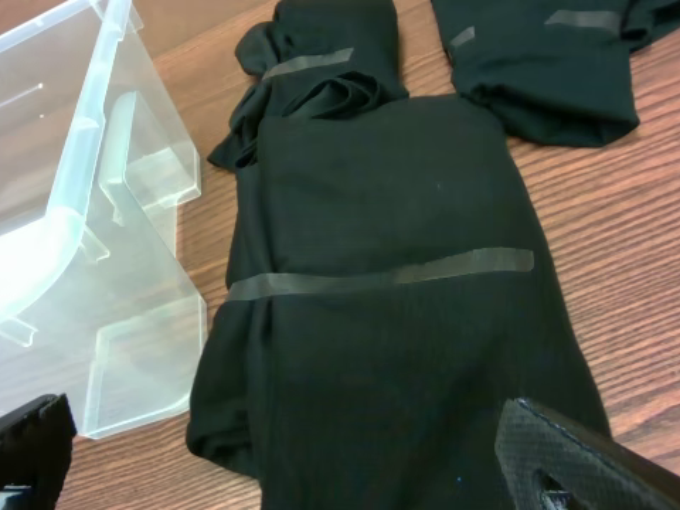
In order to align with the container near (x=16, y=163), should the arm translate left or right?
left

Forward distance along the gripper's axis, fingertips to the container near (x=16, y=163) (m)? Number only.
0.324

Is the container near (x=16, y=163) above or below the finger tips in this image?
above

